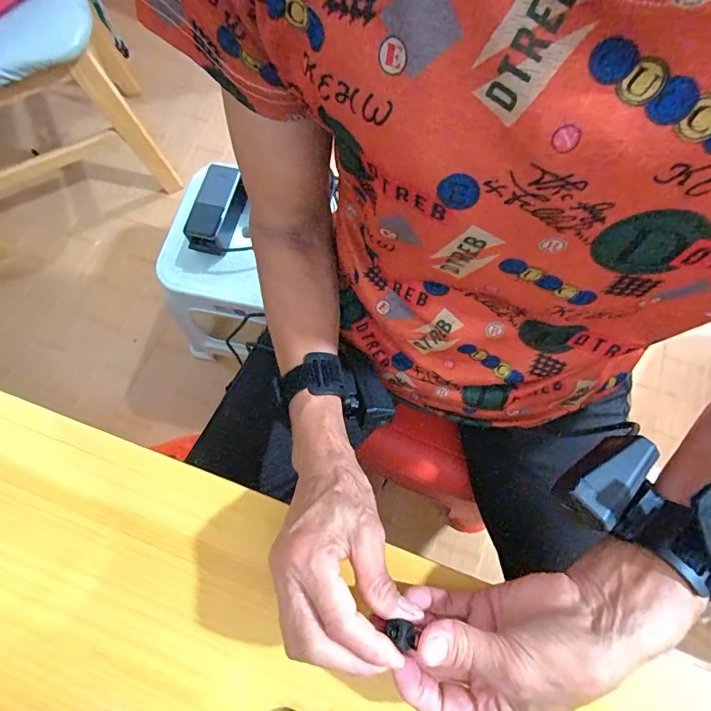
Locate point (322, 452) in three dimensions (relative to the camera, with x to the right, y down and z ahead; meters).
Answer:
(-0.023, 0.066, 0.292)

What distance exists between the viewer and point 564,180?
0.544 ft

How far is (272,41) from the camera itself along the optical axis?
0.19 metres

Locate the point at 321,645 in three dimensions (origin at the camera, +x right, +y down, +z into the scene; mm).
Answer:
(-18, 152, 223)

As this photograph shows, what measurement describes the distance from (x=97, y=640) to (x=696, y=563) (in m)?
0.36

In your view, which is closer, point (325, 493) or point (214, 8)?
point (214, 8)

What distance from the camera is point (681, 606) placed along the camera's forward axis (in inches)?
8.71

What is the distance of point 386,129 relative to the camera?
0.18 metres

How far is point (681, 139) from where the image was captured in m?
0.14

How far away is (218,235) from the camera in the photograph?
601mm

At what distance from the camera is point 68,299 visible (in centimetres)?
81.3

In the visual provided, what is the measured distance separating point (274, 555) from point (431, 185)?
8.72 inches

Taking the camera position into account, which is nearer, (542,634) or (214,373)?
(542,634)

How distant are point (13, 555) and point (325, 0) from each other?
0.38 metres

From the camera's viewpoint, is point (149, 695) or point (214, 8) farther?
point (149, 695)

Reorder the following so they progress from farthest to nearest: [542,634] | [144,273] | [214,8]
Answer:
[144,273] > [542,634] > [214,8]

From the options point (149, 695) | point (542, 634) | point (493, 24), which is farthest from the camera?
point (149, 695)

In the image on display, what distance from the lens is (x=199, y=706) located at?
27.5cm

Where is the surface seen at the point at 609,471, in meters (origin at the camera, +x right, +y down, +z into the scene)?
(0.151, 0.069, 0.254)

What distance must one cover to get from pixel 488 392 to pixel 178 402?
625 millimetres

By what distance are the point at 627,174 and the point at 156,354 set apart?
81.7cm

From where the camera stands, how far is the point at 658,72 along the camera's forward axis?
0.14 metres

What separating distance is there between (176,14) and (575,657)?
386 millimetres
